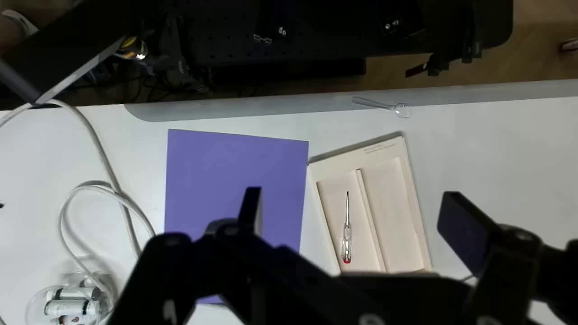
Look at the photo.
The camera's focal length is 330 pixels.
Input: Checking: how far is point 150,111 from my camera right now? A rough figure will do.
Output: Roughly 59cm from the viewpoint.
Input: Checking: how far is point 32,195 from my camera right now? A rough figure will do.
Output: Roughly 59cm from the viewpoint.
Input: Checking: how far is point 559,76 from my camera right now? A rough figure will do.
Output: Roughly 159cm from the viewpoint.
